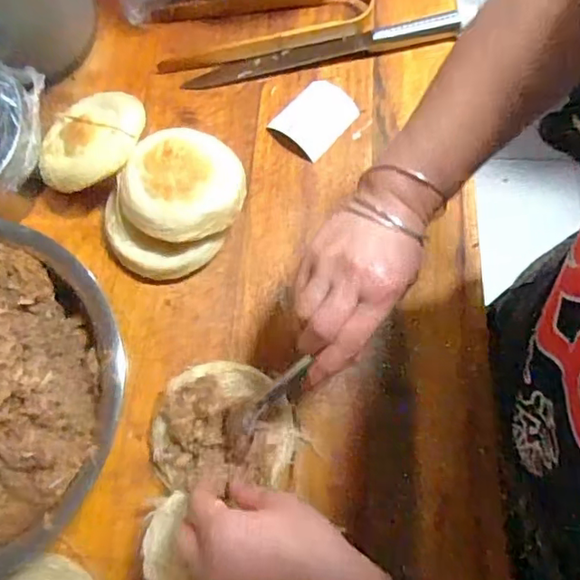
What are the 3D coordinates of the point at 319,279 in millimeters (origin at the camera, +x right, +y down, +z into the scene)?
(20, -8, 396)

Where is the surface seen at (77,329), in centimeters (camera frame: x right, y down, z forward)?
(-18.2, 3.4, 47.6)

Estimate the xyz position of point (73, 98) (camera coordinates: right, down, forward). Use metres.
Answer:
(-0.238, -0.211, 0.602)

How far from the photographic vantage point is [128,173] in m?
0.50

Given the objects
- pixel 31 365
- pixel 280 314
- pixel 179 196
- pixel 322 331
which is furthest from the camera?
pixel 280 314

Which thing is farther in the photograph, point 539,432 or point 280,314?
point 280,314

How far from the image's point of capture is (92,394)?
17.72 inches

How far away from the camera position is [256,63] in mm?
611

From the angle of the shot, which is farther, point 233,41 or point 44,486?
point 233,41

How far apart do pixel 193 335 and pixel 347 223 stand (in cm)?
19.4

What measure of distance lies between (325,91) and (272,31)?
0.308 feet

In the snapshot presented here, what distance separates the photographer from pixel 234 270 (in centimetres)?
54.5

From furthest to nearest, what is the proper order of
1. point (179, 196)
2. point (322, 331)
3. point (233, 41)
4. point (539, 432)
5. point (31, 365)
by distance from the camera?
point (233, 41), point (179, 196), point (31, 365), point (322, 331), point (539, 432)

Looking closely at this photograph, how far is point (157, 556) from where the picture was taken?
1.389 feet

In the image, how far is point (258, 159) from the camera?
585 millimetres

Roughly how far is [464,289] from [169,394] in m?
0.29

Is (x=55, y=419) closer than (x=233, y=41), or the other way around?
(x=55, y=419)

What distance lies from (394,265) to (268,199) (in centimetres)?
21.8

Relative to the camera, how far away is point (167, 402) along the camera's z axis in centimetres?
48.7

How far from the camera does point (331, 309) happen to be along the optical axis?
39.0 centimetres

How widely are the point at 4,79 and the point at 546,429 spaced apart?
504 millimetres

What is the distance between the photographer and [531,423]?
0.35 m

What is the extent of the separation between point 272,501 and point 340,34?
480mm
